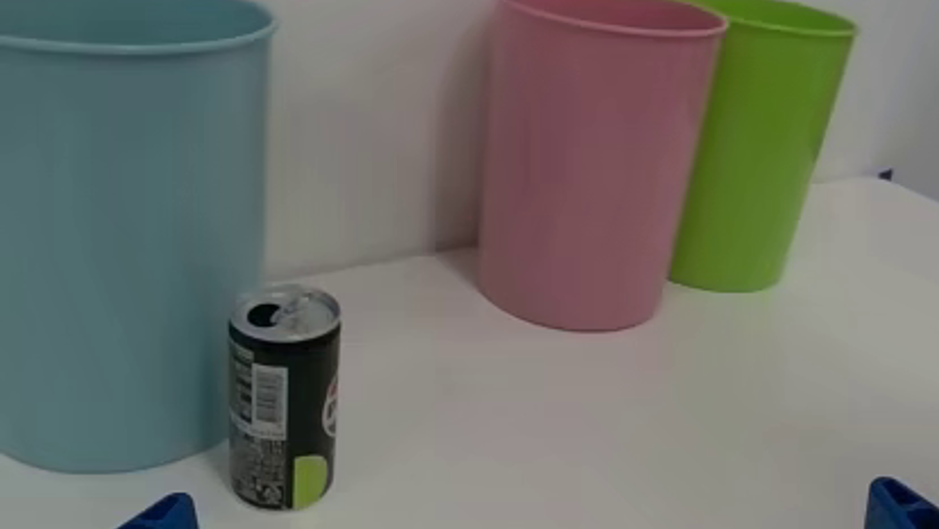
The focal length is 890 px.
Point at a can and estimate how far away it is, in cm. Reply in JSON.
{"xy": [286, 398], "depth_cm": 41.5}
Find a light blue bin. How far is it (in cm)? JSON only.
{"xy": [112, 212], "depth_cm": 39.4}
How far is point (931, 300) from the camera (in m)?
0.77
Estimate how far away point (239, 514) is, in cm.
43.8
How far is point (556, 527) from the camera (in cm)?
45.1
